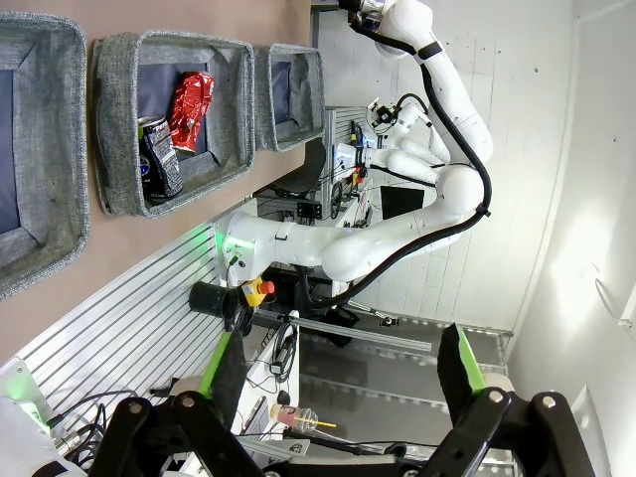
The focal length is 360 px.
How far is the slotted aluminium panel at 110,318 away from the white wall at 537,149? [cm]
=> 349 centimeters.
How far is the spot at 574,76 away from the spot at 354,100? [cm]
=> 223 centimeters.
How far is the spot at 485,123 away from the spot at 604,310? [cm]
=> 200 centimeters.
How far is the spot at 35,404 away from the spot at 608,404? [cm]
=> 246 centimeters.
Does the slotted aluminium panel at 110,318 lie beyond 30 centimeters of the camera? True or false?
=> True.
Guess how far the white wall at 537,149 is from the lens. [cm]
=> 289 centimeters.
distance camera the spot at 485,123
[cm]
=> 301 centimeters.
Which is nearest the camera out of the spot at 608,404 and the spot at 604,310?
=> The spot at 608,404.
